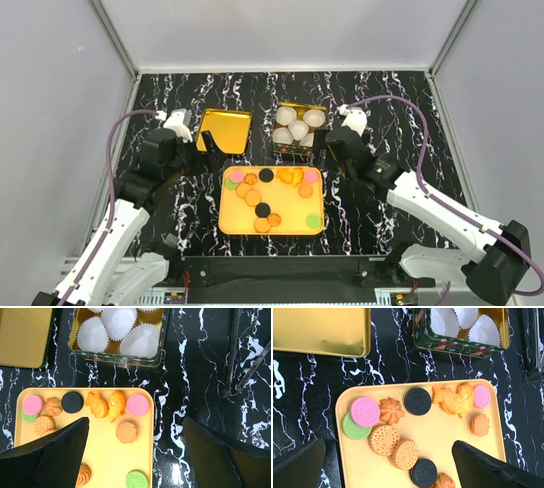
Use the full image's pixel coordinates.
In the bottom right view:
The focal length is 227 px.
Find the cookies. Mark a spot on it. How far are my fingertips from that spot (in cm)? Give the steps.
Where the fingertips would meet: at (388, 445), depth: about 14.9 cm
Cookies: at (404, 453), depth: about 34.1 cm
Forward = object depth - fingertip depth = 34.1 - 14.9 = 19.2 cm
Right of the fingertips: about 2.1 cm
Down from the fingertips: about 3.7 cm
Distance = sqrt(forward^2 + right^2 + down^2) = sqrt(19.2^2 + 2.1^2 + 3.7^2) = 19.7 cm
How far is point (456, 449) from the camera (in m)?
0.146
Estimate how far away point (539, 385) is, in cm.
50.8
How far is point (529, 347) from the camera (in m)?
0.505
